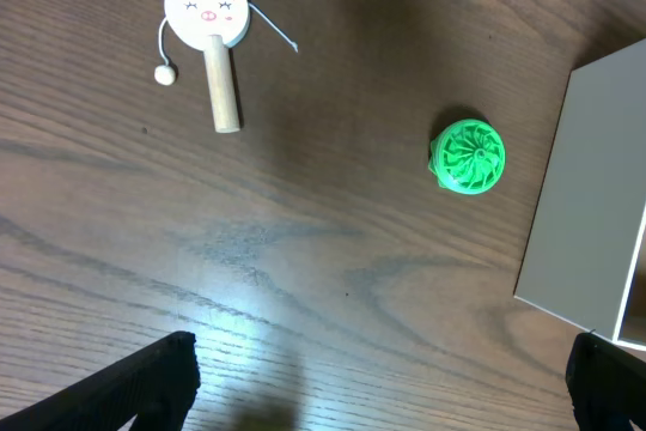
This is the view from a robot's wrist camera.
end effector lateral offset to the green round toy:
right: 6 cm
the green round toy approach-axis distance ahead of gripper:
18 cm
